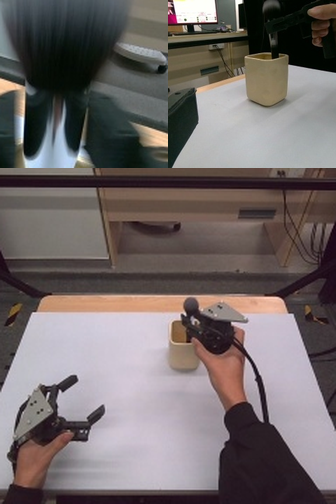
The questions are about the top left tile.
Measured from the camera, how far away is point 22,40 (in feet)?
0.247

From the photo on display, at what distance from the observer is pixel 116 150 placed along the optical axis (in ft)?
0.249

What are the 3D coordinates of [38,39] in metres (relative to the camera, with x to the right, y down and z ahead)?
(-0.012, -0.012, 0.073)

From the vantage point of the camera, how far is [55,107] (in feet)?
0.267

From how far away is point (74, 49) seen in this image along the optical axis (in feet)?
0.245

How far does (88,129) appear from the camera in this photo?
3.58 inches

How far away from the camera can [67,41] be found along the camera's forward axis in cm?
7.3

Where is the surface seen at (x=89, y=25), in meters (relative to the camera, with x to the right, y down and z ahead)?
(0.001, -0.015, 0.073)

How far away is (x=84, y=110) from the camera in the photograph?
0.292ft

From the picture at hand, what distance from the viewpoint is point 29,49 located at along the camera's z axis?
0.075 m

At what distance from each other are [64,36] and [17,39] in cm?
1.4

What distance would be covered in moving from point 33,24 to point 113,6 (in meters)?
0.021

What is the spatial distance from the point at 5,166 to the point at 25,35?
0.120 feet

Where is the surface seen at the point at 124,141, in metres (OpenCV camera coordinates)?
(0.010, 0.015, 0.076)

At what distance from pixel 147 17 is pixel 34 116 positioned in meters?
1.294

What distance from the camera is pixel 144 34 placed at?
135.4 centimetres

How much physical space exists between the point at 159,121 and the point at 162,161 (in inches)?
56.19
